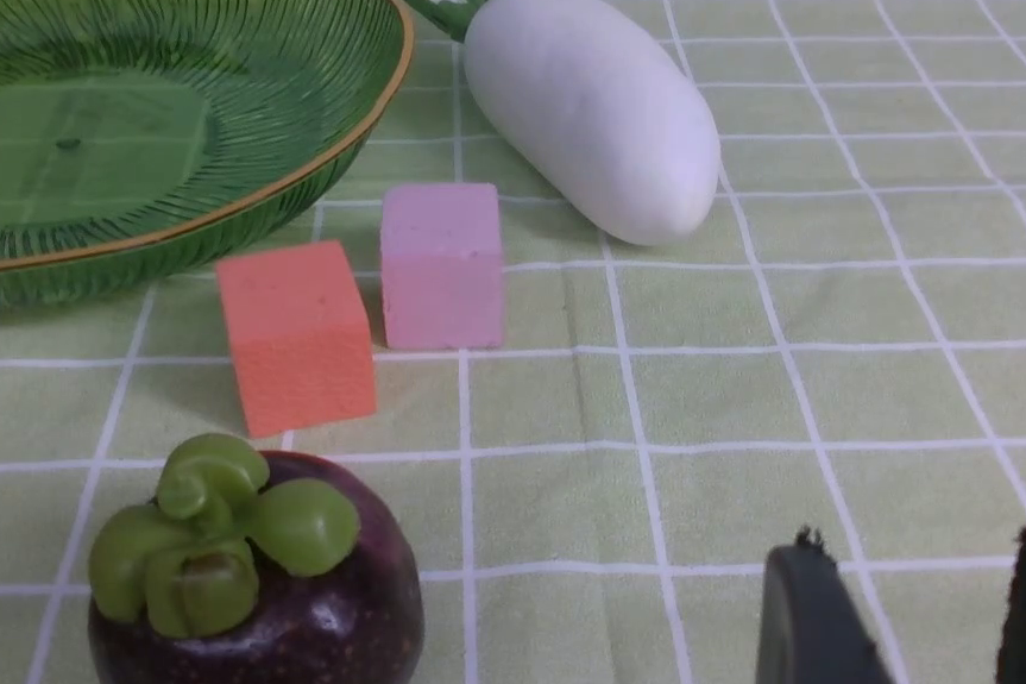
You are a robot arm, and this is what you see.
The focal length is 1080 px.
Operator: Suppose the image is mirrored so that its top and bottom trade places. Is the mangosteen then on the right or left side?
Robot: left
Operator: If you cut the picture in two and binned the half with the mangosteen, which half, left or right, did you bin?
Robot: left
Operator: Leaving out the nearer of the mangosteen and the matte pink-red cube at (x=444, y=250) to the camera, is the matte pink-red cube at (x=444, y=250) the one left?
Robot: yes
